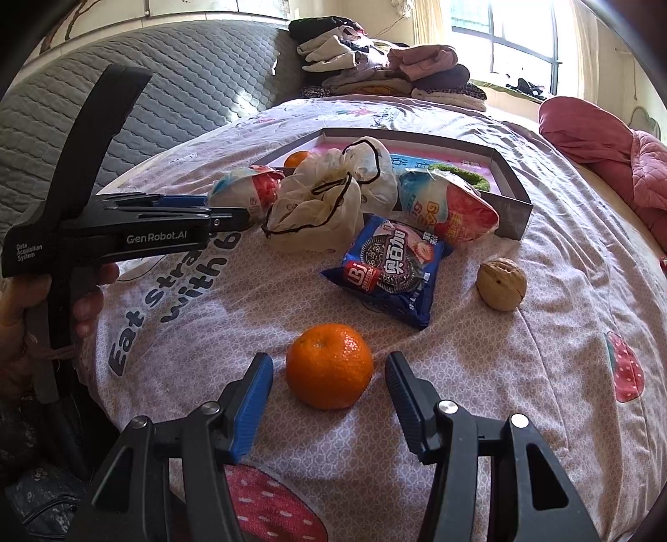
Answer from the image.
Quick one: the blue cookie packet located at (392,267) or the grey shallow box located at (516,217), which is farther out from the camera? grey shallow box
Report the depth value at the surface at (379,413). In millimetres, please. 107
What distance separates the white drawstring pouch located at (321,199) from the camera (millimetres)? 181
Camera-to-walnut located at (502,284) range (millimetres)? 128
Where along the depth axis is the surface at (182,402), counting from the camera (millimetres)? 118
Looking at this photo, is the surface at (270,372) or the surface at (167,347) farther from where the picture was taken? surface at (167,347)
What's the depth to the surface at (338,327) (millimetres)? 115
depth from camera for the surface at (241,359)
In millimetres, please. 131
